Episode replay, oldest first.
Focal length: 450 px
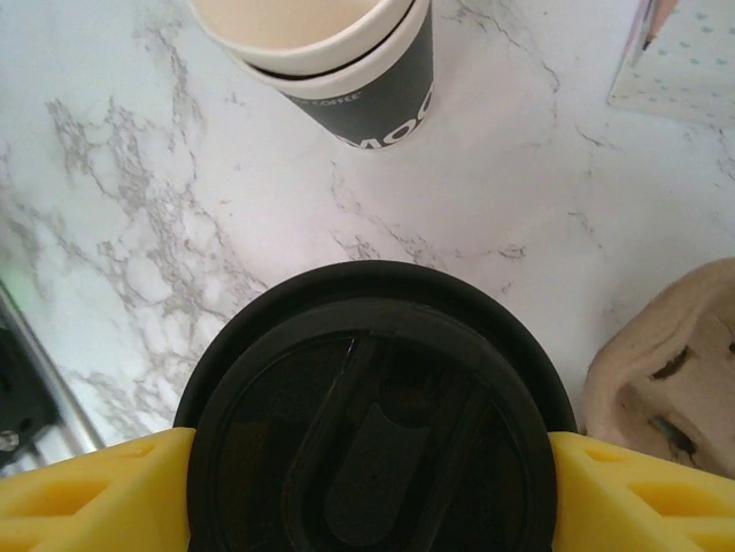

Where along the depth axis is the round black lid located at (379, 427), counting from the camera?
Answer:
3.4 inches.
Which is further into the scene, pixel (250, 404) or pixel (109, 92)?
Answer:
Pixel (109, 92).
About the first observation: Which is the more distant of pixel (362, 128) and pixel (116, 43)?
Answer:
Pixel (116, 43).
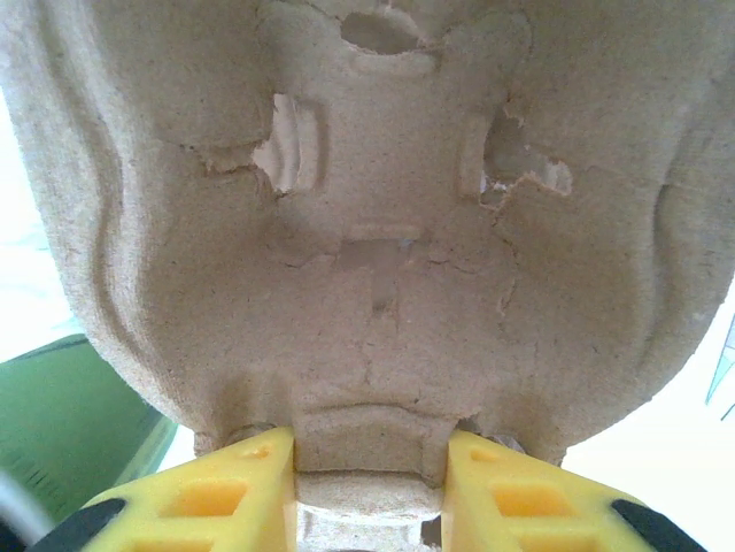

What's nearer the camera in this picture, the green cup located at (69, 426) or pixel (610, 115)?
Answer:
Pixel (610, 115).
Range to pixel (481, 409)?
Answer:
3.5 inches.
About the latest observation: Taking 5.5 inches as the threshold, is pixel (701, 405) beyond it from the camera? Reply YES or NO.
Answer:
YES.
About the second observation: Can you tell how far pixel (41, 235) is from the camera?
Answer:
7.4 inches.
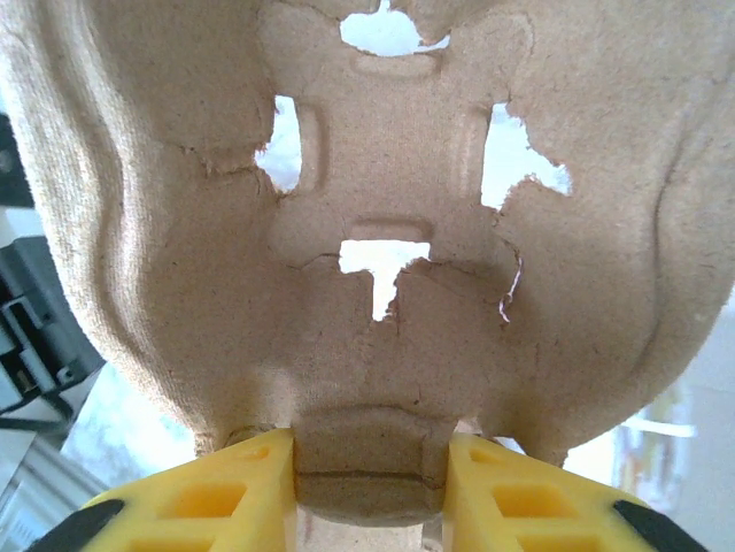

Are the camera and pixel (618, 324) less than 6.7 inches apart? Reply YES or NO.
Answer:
YES.
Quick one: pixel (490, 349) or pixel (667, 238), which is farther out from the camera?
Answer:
Pixel (490, 349).
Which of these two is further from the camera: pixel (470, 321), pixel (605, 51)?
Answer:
Pixel (470, 321).
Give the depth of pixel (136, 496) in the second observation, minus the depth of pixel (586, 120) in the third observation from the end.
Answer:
-6.8 inches.
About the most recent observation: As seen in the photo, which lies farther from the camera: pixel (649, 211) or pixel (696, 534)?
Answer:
Pixel (696, 534).
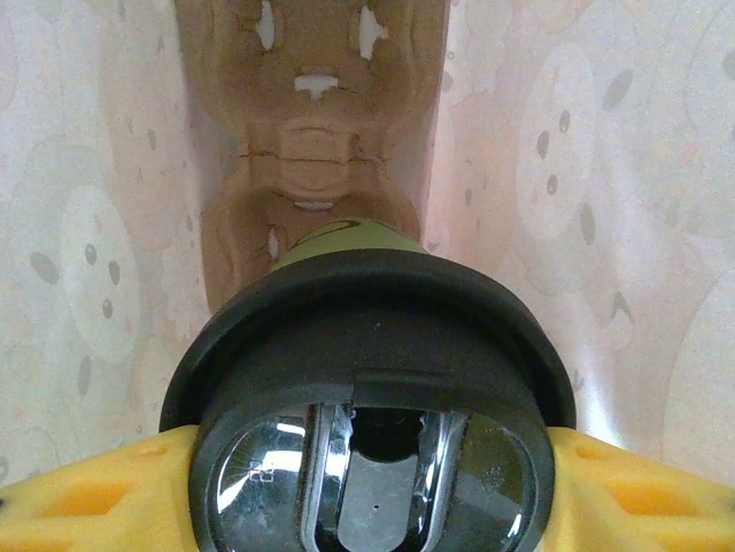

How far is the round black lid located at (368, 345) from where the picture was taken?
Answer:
2.8 inches.
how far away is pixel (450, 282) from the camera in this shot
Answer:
3.2 inches.
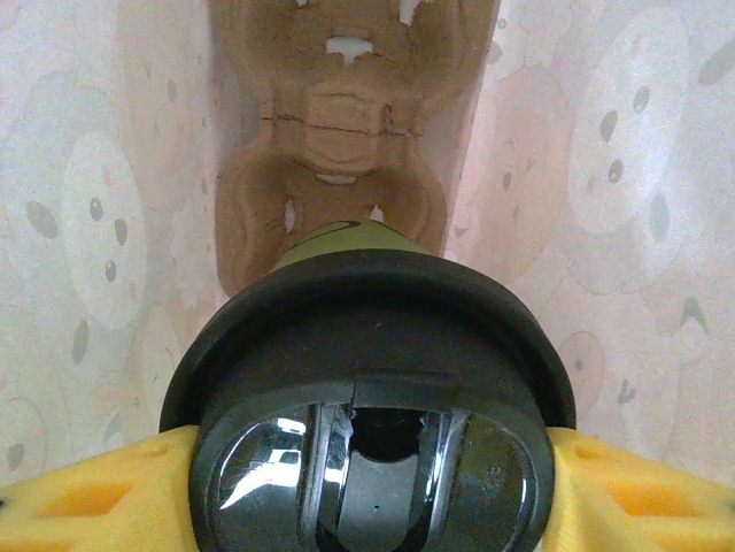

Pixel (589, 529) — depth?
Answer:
2.7 inches.
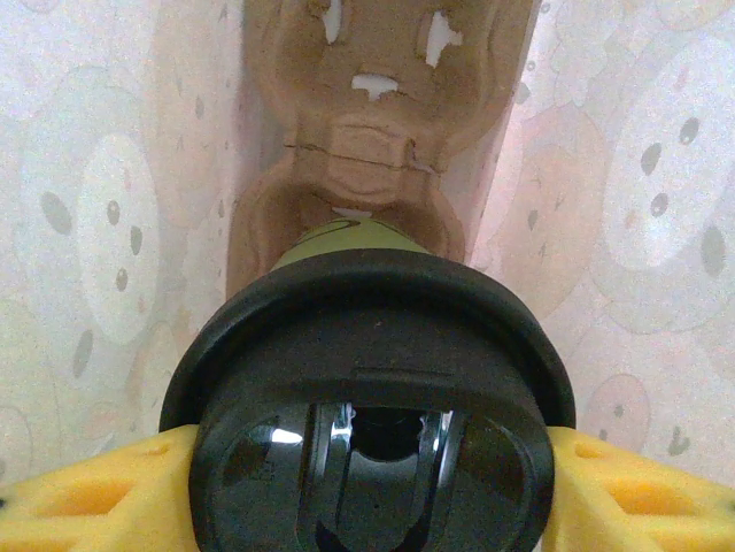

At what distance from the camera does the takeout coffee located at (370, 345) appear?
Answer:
2.8 inches.
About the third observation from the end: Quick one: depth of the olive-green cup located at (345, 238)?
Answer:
4.9 inches.
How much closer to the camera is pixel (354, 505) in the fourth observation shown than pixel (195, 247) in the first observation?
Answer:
8.3 inches.
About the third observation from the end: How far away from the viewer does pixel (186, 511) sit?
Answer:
3.2 inches.
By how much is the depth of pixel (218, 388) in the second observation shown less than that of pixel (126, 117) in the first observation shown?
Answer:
8.8 inches.
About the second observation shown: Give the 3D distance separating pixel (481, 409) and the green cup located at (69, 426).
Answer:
4.7 inches.
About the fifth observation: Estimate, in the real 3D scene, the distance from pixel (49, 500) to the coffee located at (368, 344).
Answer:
2.1 inches.
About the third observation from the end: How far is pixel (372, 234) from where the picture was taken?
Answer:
5.2 inches.
